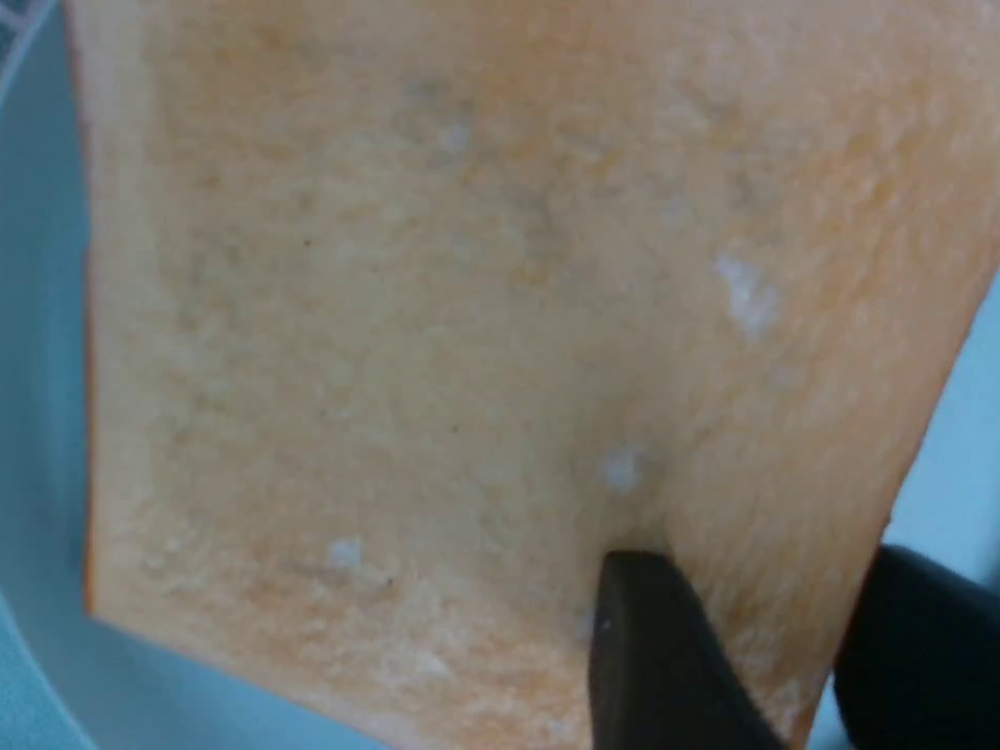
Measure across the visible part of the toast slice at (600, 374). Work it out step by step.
Real span ~ 9.7 cm
Opposite edges: (89, 374), (948, 374)
Span in pixels = 948 - 89 = 859 px
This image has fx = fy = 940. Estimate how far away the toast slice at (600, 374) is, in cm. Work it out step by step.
Depth = focal length * real span / span in pixels = 940 * 9.7 / 859 = 10.6 cm
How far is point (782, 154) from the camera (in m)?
0.10
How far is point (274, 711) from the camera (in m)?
0.17
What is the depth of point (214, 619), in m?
0.12
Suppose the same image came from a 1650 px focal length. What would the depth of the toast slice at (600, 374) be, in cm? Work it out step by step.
Depth = focal length * real span / span in pixels = 1650 * 9.7 / 859 = 18.6 cm
